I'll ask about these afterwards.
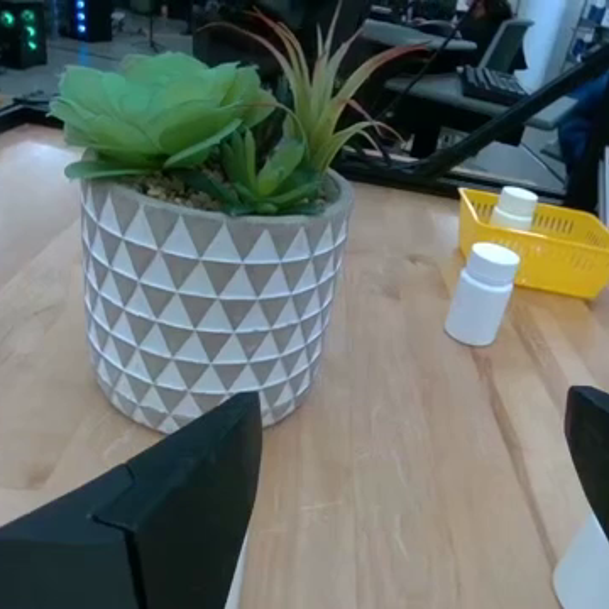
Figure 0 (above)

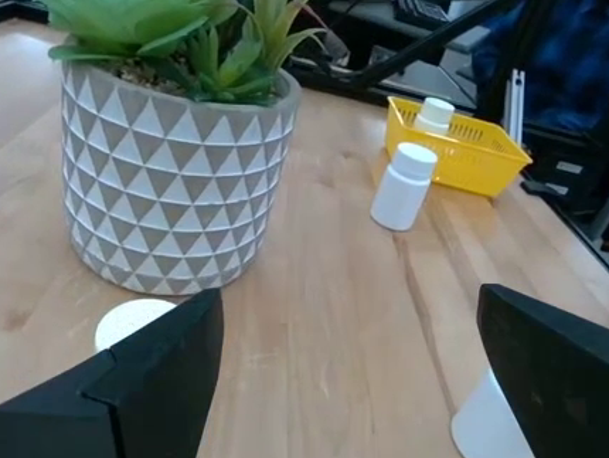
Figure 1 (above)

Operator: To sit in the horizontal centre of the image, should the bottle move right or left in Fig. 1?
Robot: Left
